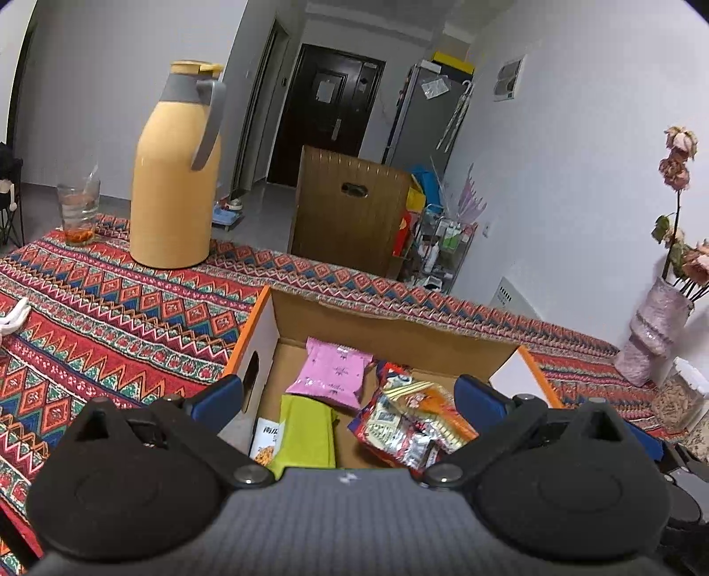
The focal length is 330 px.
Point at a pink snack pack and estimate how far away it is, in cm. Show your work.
Location: (331, 376)
Edges: (303, 366), (362, 382)
Apparent size = √((362 - 303)² + (382 - 366)²) = 61 px
Real size ≈ 6.2 cm
Depth = focal length · real size / apparent size = 330 · 6.2 / 61 = 33.5 cm
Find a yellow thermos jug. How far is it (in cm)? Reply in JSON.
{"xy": [178, 153], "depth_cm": 37.3}
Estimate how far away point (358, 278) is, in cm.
59.1
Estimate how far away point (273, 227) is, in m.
2.917
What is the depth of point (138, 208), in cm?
40.6
